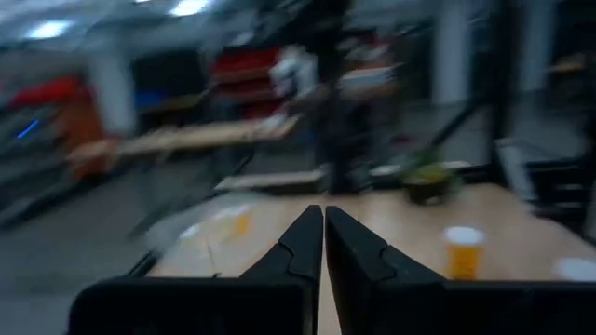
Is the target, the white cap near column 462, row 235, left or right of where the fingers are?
right
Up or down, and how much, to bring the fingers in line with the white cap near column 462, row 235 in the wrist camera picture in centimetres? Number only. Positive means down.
+17
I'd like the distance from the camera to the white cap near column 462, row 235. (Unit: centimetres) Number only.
41
